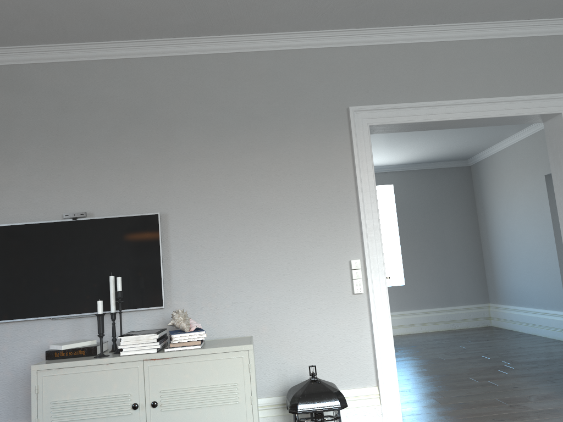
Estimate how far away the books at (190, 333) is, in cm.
275.1
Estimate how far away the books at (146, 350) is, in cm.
273.1
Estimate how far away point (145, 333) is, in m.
2.73
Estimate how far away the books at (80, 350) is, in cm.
278.4
